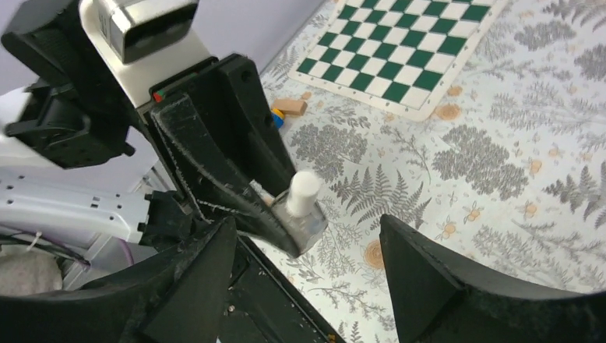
Find the depth of the point at 542,215. In centimeters, please. roughly 38.4 cm
Find the depth of the point at 201,327. In centimeters, please. roughly 10.0 cm
Find the depth of the point at 286,117. In centimeters, please. roughly 66.5 cm
Find the depth of the point at 371,189. In centimeters, please. roughly 50.5 cm
